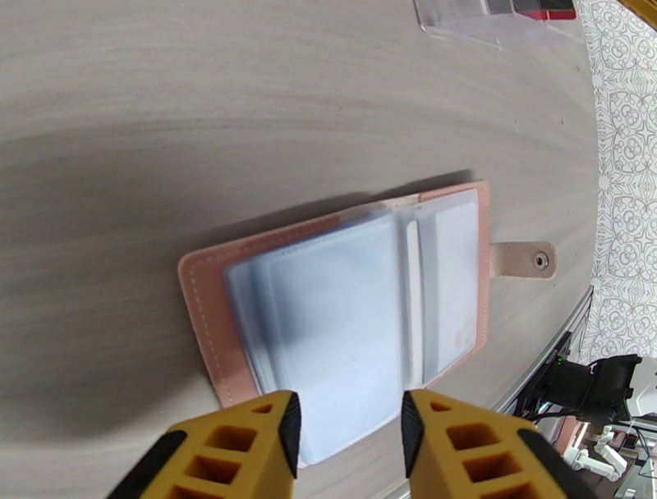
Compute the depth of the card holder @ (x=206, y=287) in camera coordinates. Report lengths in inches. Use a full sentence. The z-distance from the camera to the card holder @ (x=206, y=287) is 3.7 in.
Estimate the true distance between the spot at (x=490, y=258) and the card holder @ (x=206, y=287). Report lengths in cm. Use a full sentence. Measured in 3D, the distance from the spot at (x=490, y=258) to the card holder @ (x=206, y=287) is 16.5 cm.
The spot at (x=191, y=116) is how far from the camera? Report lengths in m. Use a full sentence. Measured from the camera, the spot at (x=191, y=116) is 0.089 m away.
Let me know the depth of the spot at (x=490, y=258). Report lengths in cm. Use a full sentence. In this image, the depth of the spot at (x=490, y=258) is roughly 19.6 cm.
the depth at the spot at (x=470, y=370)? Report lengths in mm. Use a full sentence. Seen from the camera, the spot at (x=470, y=370) lies at a depth of 222 mm.
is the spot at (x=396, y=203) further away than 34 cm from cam No.
